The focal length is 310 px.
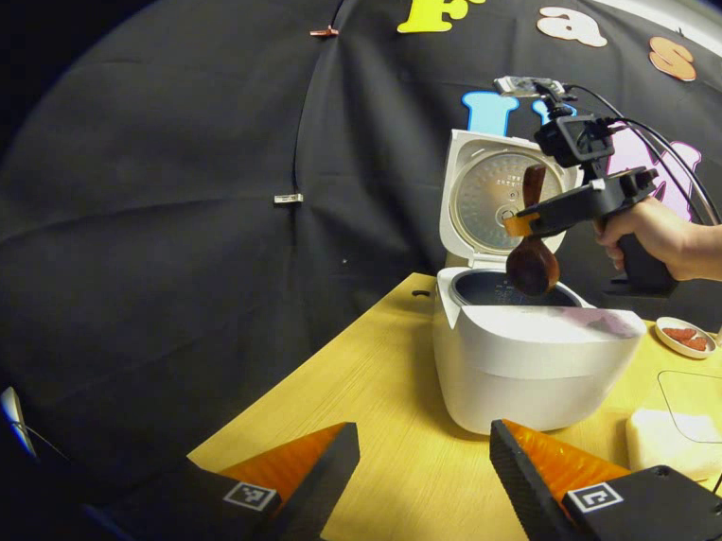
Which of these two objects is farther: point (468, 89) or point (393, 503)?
point (468, 89)

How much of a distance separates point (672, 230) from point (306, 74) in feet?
3.424

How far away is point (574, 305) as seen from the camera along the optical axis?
37.7 centimetres

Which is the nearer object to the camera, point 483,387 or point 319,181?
point 483,387

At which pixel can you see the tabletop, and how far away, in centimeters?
[400,473], 26.5 centimeters

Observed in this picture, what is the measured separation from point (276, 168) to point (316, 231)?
0.269 meters

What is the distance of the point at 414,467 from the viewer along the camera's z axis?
271mm

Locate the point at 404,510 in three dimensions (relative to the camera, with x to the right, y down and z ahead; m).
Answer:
(0.028, 0.274, 0.212)

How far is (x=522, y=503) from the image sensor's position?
6.7 centimetres

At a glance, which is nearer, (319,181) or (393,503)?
(393,503)

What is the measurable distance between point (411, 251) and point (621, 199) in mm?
762

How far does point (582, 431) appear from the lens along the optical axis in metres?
0.280

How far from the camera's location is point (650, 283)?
0.653 feet

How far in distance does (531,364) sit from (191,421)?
89.5 centimetres

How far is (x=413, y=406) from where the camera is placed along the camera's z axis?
37.9cm

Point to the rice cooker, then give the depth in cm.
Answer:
(533,364), 24.3 cm

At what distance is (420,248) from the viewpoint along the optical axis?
93.5 cm

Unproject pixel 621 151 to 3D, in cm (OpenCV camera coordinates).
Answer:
(70.4, -41.4, 55.5)

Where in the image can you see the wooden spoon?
[532,251]

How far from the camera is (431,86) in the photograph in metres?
0.747
